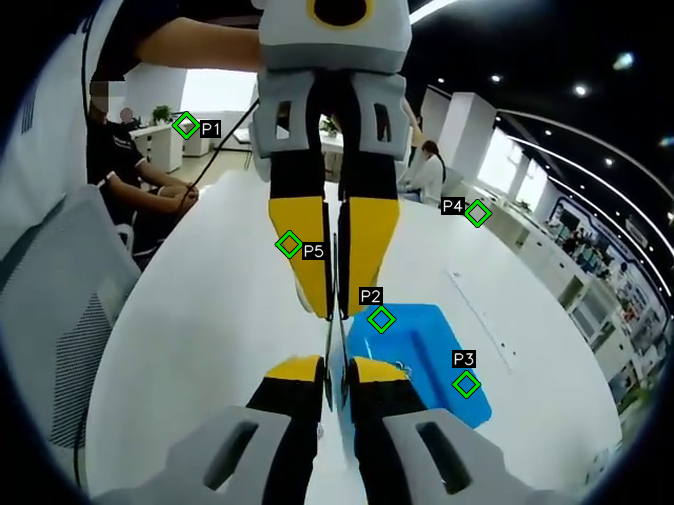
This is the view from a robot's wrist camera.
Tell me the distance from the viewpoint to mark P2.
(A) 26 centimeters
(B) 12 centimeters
A
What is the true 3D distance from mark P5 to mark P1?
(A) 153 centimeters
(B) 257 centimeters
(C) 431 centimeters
C
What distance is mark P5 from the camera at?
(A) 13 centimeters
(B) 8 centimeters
B
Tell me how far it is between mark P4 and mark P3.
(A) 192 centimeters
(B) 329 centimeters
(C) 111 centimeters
B
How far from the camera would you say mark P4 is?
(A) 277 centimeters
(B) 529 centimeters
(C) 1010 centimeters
A
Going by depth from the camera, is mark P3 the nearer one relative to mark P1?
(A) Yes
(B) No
A
